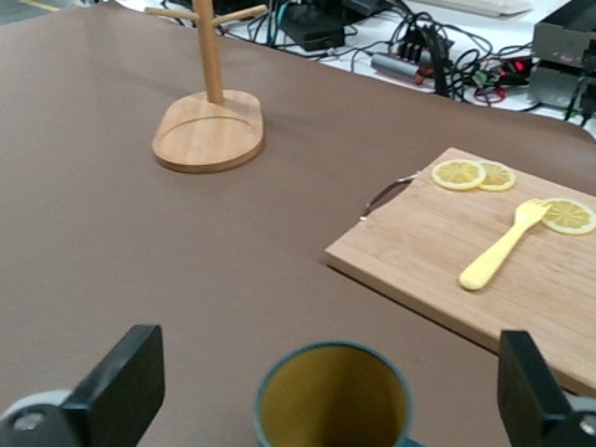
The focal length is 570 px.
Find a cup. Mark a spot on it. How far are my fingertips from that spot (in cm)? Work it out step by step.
Where the fingertips would meet: pixel (332, 360), depth ~ 16.4 cm
Cup: pixel (334, 433), depth ~ 36.7 cm
Forward = object depth - fingertip depth = 36.7 - 16.4 = 20.3 cm
Right of the fingertips ~ -1.1 cm
Down from the fingertips ~ 12.4 cm
Straight-line distance = sqrt(forward**2 + right**2 + down**2) = sqrt(20.3**2 + (-1.1)**2 + 12.4**2) = 23.8 cm
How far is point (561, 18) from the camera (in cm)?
84.7
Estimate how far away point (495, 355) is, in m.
0.45
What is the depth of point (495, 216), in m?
0.57
